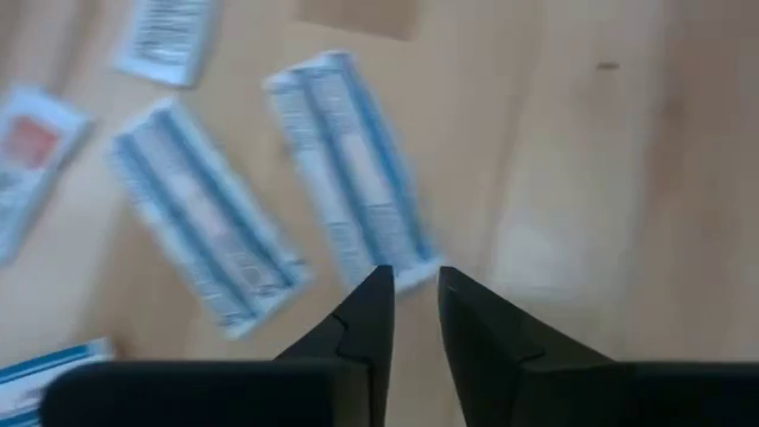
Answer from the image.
If I put my fingers on the right side of the bandage packet at pixel (351, 170), from the camera's view, are they between the bandage packet at pixel (351, 170) and the narrow white-and-blue strip packet at pixel (27, 375)?
A. no B. yes
A
From the camera's view, the narrow white-and-blue strip packet at pixel (27, 375) is on which side of the bandage packet at pixel (351, 170): right or left?
A. left B. right
A
